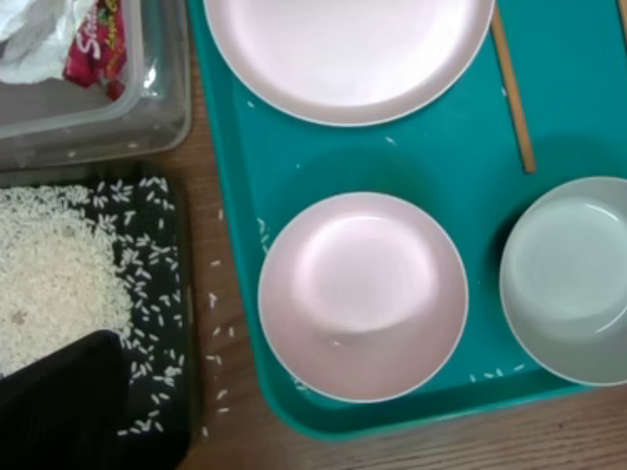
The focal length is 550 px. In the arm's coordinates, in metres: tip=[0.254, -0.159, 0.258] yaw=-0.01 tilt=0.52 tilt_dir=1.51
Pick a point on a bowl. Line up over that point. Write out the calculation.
Bowl: pixel (363, 291)
Where the gripper would land: (374, 248)
Offset right in the image ≈ -0.007 m
Offset up in the image ≈ -0.027 m
Image right, in the arm's axes = (cos(yaw), sin(yaw)) = (cos(-0.01), sin(-0.01)) = (1.000, -0.010)
Image up, in the arm's axes = (-sin(yaw), cos(yaw)) = (0.010, 1.000)
Move = offset right × image right + offset up × image up = -0.007 × (1.000, -0.010) + (-0.027) × (0.010, 1.000) = (-0.007, -0.027) m
New position = tip + move = (0.254, -0.159) + (-0.007, -0.027) = (0.247, -0.186) m
Distance to move = √((-0.007)² + (-0.027)²) = 0.028 m
Lined up before the move (within 0.02 m)? 0.028 ≥ 0.02, so no
